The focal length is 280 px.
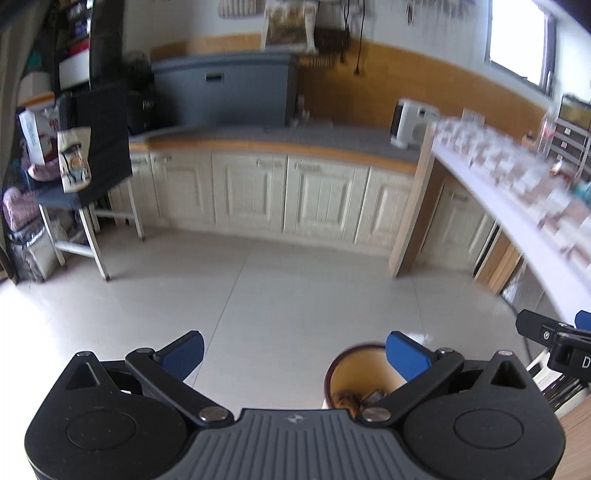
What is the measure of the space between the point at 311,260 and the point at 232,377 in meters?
0.659

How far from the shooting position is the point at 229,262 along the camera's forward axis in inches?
47.81

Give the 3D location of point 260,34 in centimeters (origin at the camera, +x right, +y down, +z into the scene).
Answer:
(-19.4, -133.0, 112.8)

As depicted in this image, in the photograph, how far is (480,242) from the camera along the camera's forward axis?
3.784ft

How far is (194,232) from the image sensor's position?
138.1 cm

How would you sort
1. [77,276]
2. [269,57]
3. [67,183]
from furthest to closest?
1. [77,276]
2. [269,57]
3. [67,183]

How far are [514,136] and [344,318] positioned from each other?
1.639 meters

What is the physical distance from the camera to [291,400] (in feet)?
2.454

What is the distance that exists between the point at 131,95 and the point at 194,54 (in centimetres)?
58.8

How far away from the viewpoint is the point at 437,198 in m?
1.058

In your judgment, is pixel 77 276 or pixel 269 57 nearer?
pixel 269 57

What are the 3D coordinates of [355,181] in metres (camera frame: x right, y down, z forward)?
(0.254, -0.371, 1.094)

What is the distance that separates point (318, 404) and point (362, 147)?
3.185ft

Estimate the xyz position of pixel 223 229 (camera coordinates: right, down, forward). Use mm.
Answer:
(-362, -206, 1355)

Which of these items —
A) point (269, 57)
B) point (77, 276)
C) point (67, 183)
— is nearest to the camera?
point (67, 183)

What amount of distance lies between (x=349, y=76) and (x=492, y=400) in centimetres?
164.6

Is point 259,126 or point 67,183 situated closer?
point 67,183

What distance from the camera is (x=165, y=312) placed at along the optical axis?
0.960 meters

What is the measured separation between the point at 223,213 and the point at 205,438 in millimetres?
1323

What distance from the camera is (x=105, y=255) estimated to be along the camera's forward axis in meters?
1.184

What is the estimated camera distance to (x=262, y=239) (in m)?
1.364

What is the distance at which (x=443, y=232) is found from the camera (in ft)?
3.828
